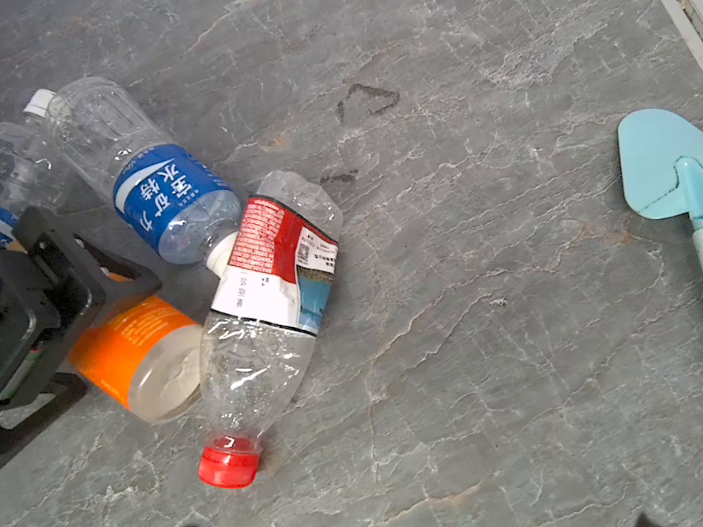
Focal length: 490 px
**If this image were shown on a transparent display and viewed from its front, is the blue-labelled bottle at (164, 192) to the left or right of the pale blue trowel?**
left

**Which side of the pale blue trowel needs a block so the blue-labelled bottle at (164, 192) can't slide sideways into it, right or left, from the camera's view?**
left

